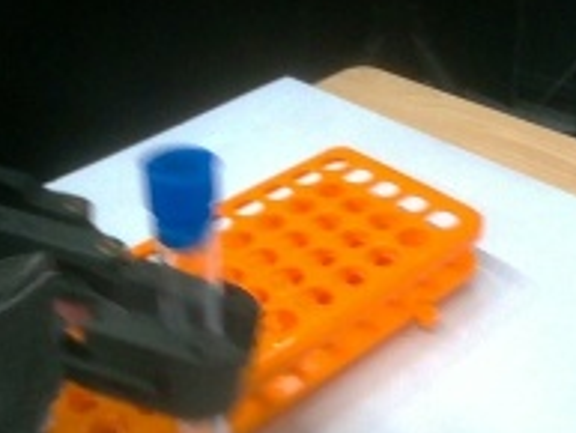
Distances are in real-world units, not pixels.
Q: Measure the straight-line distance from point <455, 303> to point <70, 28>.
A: 87.8 cm.
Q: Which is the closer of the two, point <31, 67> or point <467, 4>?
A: Point <31, 67>.
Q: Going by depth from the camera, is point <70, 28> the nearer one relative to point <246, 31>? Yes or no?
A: Yes.
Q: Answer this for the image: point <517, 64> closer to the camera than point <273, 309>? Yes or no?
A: No.
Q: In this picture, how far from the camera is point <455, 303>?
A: 36.8 cm.
